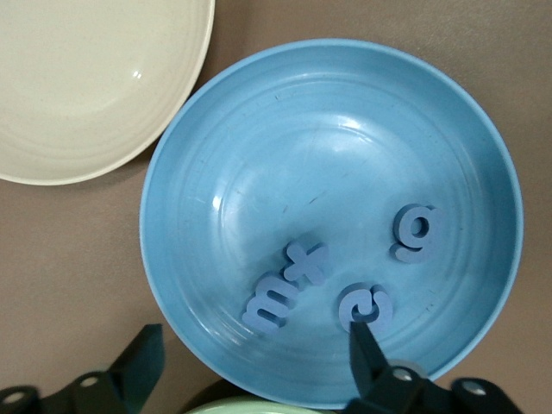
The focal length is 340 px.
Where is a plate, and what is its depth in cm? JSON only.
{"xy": [328, 147], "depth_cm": 19.0}
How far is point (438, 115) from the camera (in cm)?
17.1
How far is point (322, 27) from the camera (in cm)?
18.4
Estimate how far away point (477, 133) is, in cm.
16.5
